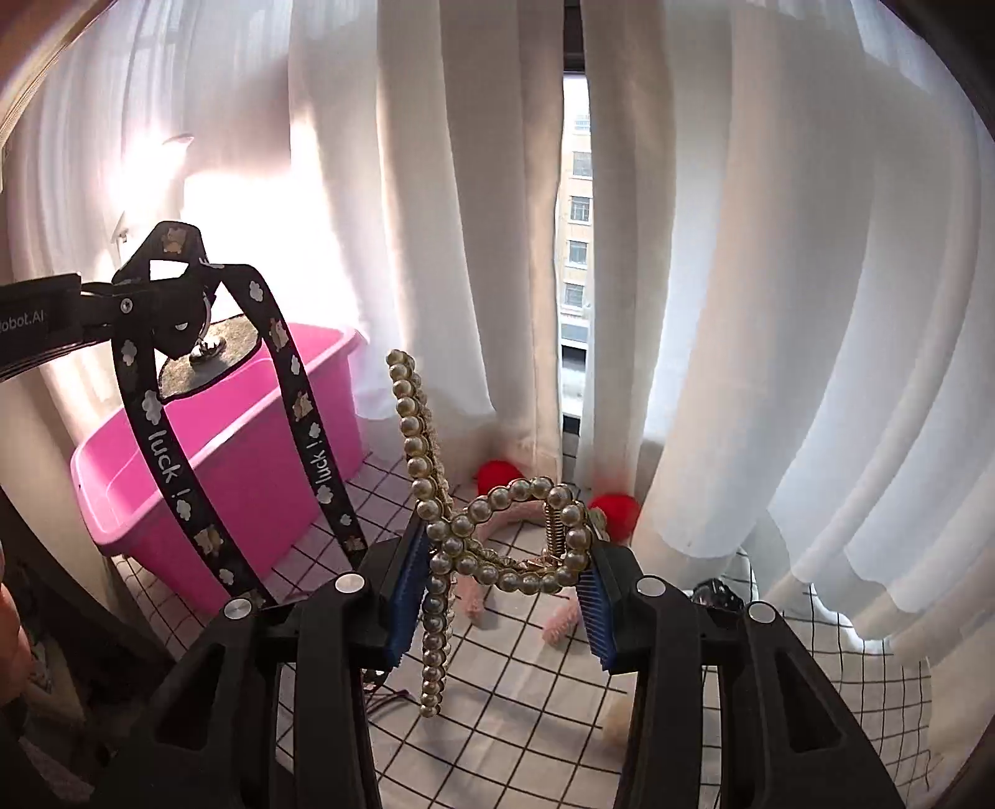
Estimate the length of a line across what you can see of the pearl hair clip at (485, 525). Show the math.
Actual span ≈ 4.4 cm
Opposite edges: (426, 531), (590, 515)
Span in the image = √((590 - 426)² + (531 - 515)²) = 165 px
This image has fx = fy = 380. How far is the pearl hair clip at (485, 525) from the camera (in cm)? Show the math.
Depth = focal length · actual span / span in the image = 380 · 4.4 / 165 = 10.1 cm
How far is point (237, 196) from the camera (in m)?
0.35
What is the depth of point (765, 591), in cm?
30.6
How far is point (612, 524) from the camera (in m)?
0.38
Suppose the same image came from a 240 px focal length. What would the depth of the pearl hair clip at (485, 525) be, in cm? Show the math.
Depth = focal length · actual span / span in the image = 240 · 4.4 / 165 = 6.4 cm
